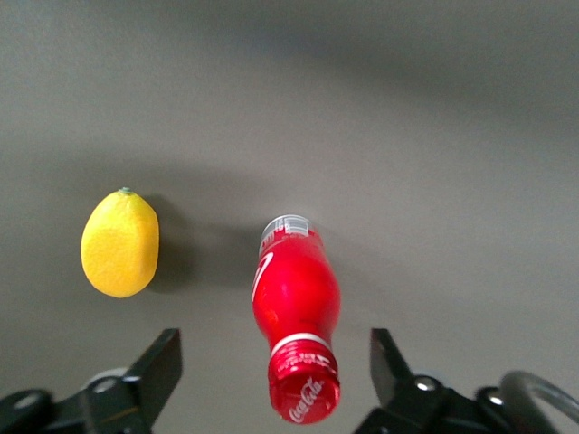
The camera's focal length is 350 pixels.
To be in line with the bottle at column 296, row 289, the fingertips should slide 1 cm right.
